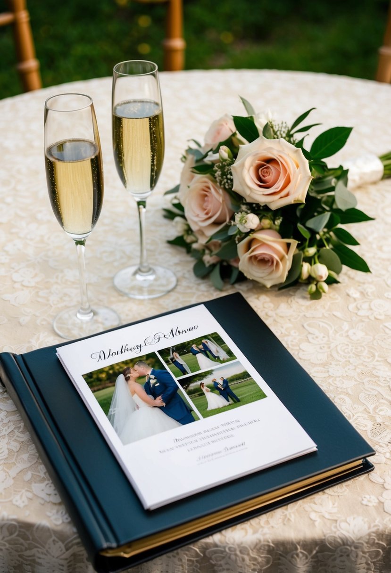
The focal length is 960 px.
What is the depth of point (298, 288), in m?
0.904
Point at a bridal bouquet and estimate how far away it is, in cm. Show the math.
Pixel: (266, 204)
Endpoints: (183, 170), (369, 270)
Span in pixels = sqrt((369 - 183)^2 + (270 - 170)^2) = 211 px
True span: about 19.4 cm
Depth = focal length * true span / span in pixels = 960 * 19.4 / 211 = 88.3 cm
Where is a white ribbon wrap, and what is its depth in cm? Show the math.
Pixel: (363, 170)
Endpoints: (347, 177), (381, 162)
Span in pixels = sqrt((381 - 347)^2 + (177 - 162)^2) = 37 px
True span: about 4.0 cm
Depth = focal length * true span / span in pixels = 960 * 4.0 / 37 = 103.8 cm
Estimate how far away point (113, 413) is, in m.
0.732
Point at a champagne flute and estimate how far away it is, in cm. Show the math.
Pixel: (75, 196)
Endpoints: (68, 93), (85, 336)
Span in pixels = sqrt((85 - 68)^2 + (336 - 93)^2) = 244 px
True span: about 19.9 cm
Depth = focal length * true span / span in pixels = 960 * 19.9 / 244 = 78.3 cm
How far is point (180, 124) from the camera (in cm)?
116.6
